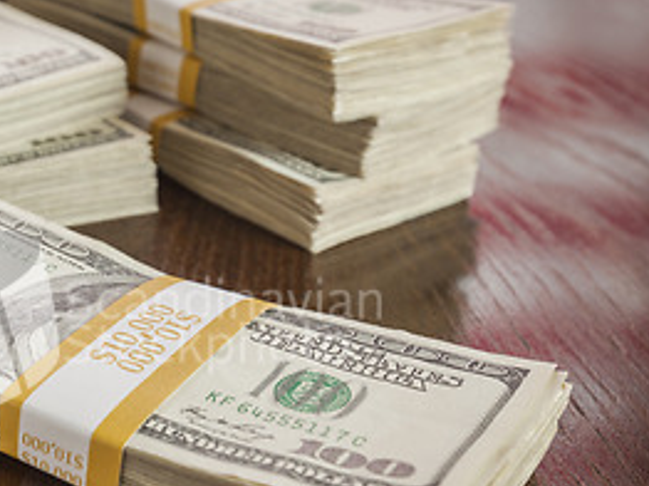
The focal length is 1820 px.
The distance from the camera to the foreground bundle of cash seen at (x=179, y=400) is 13.7 inches.
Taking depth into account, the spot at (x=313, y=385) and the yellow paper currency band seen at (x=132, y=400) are 1.4 inches apart.
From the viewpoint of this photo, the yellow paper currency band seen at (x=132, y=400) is 13.7 inches away.
